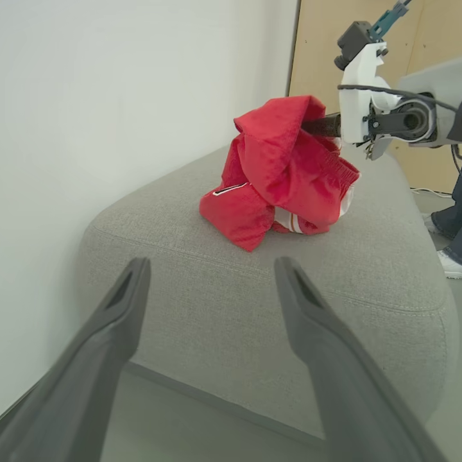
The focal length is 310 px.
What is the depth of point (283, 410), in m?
0.404
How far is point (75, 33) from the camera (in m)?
0.434
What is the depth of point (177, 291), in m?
0.417
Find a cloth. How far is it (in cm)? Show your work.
Location: (283, 191)
Edge pixels: (240, 117), (300, 232)
Size in pixels = √((300 - 240)² + (232 - 117)²) = 130 px
True size ≈ 16.8 cm
Depth = focal length · true size / size in pixels = 310 · 16.8 / 130 = 40.1 cm
